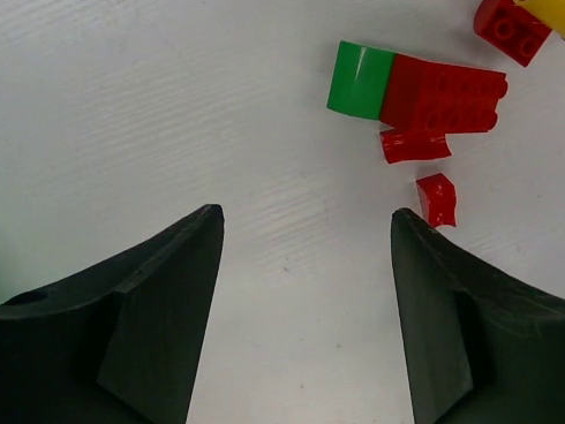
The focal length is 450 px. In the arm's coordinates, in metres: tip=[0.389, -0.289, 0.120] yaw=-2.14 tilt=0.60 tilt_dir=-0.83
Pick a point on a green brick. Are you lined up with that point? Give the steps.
Green brick: pixel (362, 72)
Where the gripper would land if lowered vertically: (280, 145)
Gap right in the picture ≈ 0.034 m
Gap up in the picture ≈ 0.041 m
Picture right, in the arm's axes = (cos(yaw), sin(yaw)) = (cos(-2.14), sin(-2.14)) = (-0.539, -0.842)
Picture up, in the arm's axes = (-sin(yaw), cos(yaw)) = (0.842, -0.539)
Move = gap right * picture right + gap up * picture up = 0.034 * (-0.539, -0.842) + 0.041 * (0.842, -0.539) = (0.016, -0.051) m
New position = tip + move = (0.389, -0.289) + (0.016, -0.051) = (0.405, -0.340) m
Length of the move = sqrt(0.016^2 + (-0.051)^2) = 0.053 m
Lined up (within 0.02 m)? 0.053 >= 0.02, so no
